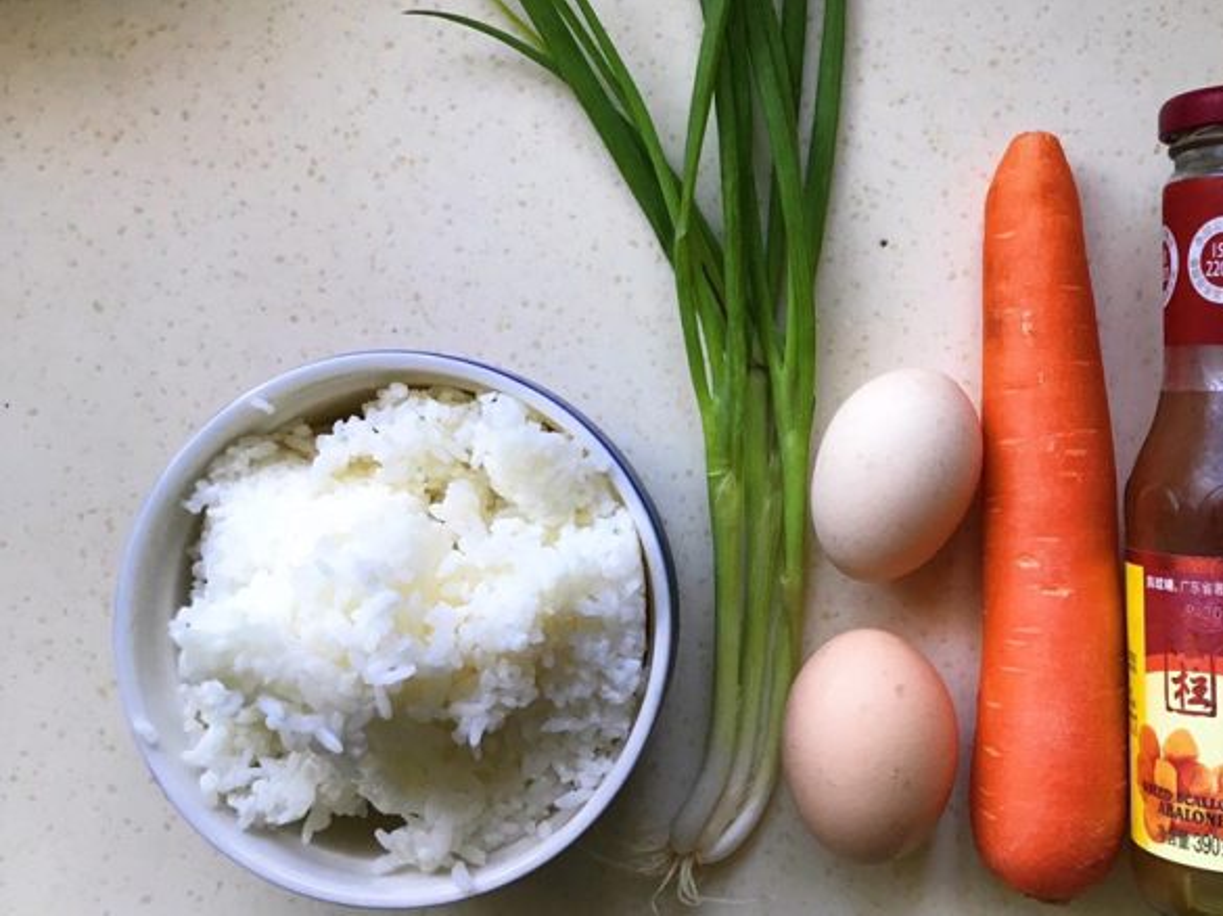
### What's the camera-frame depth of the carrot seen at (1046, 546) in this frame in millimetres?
The carrot seen at (1046, 546) appears at a camera distance of 440 millimeters.

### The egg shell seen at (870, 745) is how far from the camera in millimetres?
Seen from the camera, the egg shell seen at (870, 745) lies at a depth of 416 millimeters.

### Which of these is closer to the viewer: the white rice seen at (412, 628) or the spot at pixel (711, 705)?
Of the white rice seen at (412, 628) and the spot at pixel (711, 705), the camera is closer to the white rice seen at (412, 628).

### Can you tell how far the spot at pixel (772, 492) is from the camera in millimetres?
The z-distance from the camera to the spot at pixel (772, 492) is 457 millimeters.

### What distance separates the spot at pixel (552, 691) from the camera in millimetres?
The distance between the lens and the spot at pixel (552, 691) is 410 millimeters.

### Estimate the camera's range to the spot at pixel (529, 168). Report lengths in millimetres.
The camera is separated from the spot at pixel (529, 168) by 471 millimeters.

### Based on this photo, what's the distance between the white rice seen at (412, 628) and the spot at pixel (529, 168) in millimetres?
The direct distance between the white rice seen at (412, 628) and the spot at pixel (529, 168) works out to 139 millimeters.

